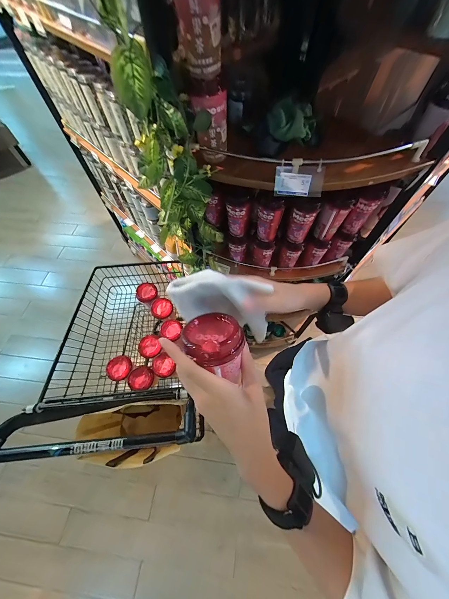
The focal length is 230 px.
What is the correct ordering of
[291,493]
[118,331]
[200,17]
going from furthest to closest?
1. [118,331]
2. [200,17]
3. [291,493]

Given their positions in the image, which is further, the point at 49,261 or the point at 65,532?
the point at 49,261

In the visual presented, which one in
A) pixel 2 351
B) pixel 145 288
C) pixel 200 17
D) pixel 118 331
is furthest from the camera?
pixel 2 351

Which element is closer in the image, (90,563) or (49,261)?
(90,563)

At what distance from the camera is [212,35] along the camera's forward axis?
365mm

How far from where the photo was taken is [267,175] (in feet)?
1.68

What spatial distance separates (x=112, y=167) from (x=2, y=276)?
1.77 meters

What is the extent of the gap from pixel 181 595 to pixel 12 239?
2856mm

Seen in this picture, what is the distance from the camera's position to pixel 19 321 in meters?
1.78

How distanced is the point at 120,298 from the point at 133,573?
130.7 centimetres

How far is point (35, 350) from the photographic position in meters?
1.63

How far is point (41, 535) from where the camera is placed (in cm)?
115.6

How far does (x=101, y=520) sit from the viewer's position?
116.3 cm

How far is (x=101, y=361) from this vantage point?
2.963 ft

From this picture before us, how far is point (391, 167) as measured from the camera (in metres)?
0.49

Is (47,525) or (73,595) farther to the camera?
(47,525)

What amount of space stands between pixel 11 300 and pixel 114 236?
97.5cm

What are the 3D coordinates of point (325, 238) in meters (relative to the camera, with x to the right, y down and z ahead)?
(0.303, -0.181, 0.675)

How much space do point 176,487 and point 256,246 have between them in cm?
132.4

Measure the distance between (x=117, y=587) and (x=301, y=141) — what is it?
192.3cm

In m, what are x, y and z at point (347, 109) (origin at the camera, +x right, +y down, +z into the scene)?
(0.463, -0.709, 0.848)

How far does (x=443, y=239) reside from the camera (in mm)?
287

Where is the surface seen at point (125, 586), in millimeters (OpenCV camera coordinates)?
(-461, 1345, 1054)
